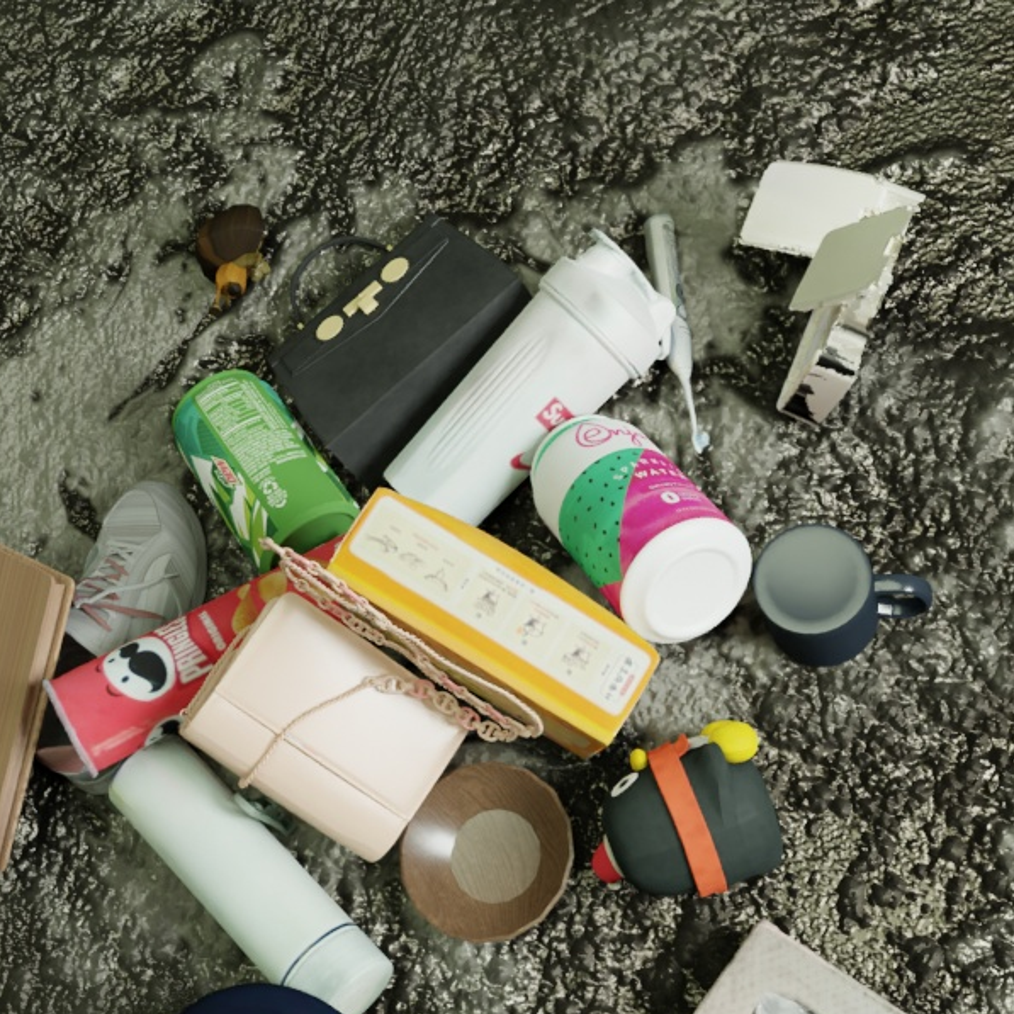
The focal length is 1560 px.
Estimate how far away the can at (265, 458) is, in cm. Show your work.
Opposite edges: (201, 381), (314, 548)
True size across the view ≈ 14.4 cm
Size in pixels = √((314 - 201)² + (548 - 381)²) = 202 px
Distance from the camera = focal length · true size / size in pixels = 1560 · 14.4 / 202 = 111.2 cm
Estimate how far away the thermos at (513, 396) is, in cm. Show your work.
Opposite edges: (639, 266), (408, 497)
True size across the view ≈ 22.4 cm
Size in pixels = √((639 - 408)² + (497 - 266)²) = 327 px
Distance from the camera = focal length · true size / size in pixels = 1560 · 22.4 / 327 = 106.9 cm
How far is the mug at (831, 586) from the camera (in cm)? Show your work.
Opposite edges: (752, 591), (933, 591)
True size across the view ≈ 11.3 cm
Size in pixels = 933 - 752 = 181 px
Distance from the camera = focal length · true size / size in pixels = 1560 · 11.3 / 181 = 97.4 cm
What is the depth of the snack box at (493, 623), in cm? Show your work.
Opposite edges: (361, 510), (631, 713)
True size across the view ≈ 21.0 cm
Size in pixels = √((631 - 361)² + (713 - 510)²) = 338 px
Distance from the camera = focal length · true size / size in pixels = 1560 · 21.0 / 338 = 96.9 cm
